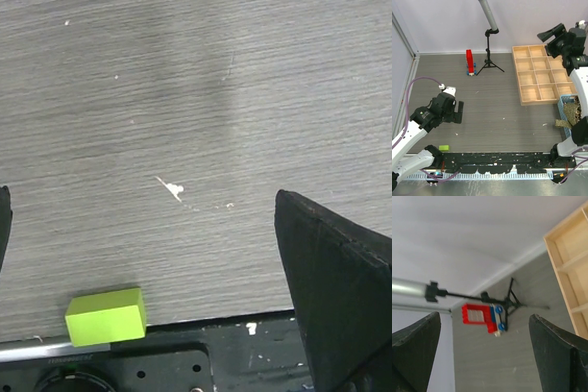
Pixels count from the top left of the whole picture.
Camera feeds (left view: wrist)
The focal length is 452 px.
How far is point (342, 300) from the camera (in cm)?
9.8
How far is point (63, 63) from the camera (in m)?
0.287
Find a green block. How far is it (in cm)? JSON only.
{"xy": [104, 316], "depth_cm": 29.7}
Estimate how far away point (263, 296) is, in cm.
31.5
